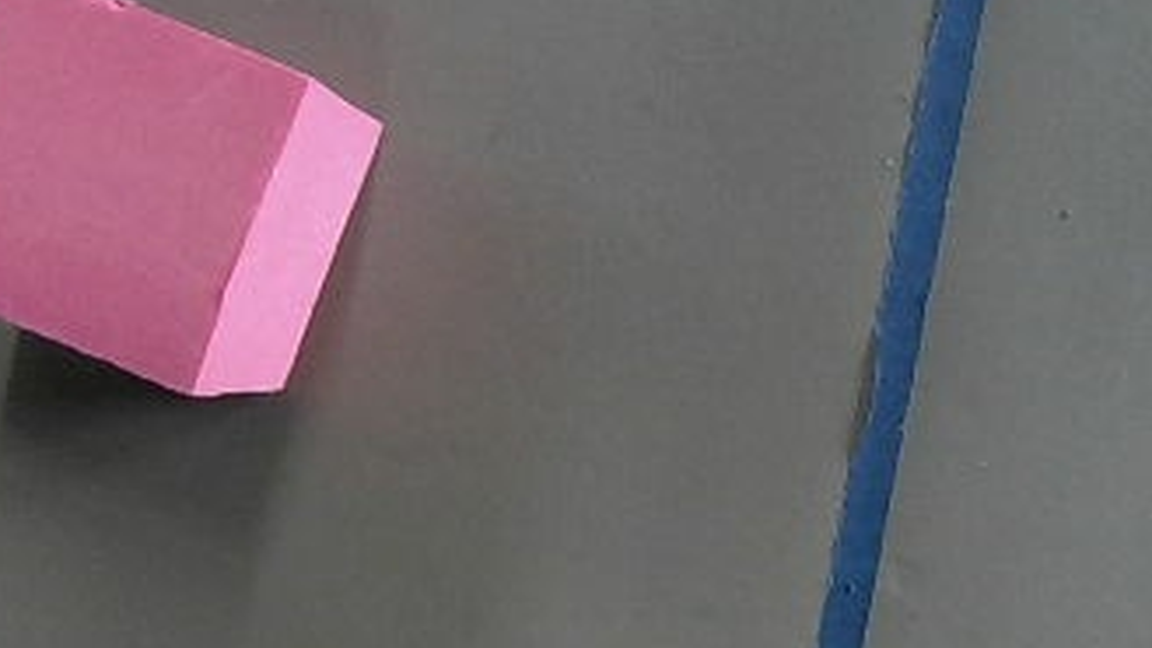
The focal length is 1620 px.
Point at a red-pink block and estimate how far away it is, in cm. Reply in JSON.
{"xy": [138, 190], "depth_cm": 28.8}
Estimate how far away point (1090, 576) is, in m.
0.35
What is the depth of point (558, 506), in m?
0.35
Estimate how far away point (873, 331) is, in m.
0.35
